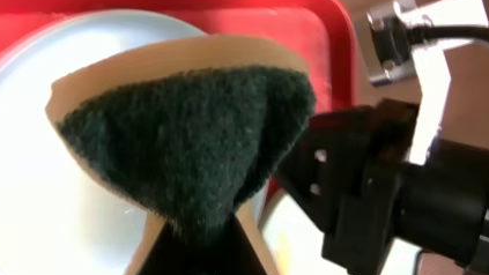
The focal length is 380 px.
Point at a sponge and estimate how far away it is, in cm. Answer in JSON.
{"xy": [182, 116], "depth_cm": 7.2}
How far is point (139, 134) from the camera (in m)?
0.072
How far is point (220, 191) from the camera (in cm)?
7.6
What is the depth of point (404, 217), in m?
0.174
